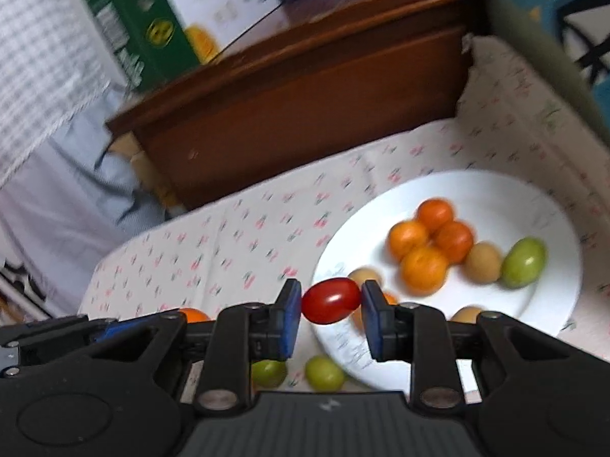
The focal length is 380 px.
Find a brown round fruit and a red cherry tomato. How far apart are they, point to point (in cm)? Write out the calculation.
Brown round fruit: at (484, 262), depth ≈ 24.1 cm
Red cherry tomato: at (332, 300), depth ≈ 14.0 cm
Offset in the image plane ≈ 10.5 cm
Depth offset = 24.1 − 14.0 = 10.1 cm
Straight-line distance = √(offset in the image plane² + depth offset²) = √(10.5² + 10.1²) = 14.6 cm
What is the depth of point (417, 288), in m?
0.251
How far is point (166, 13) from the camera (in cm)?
34.5
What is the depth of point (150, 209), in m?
0.719
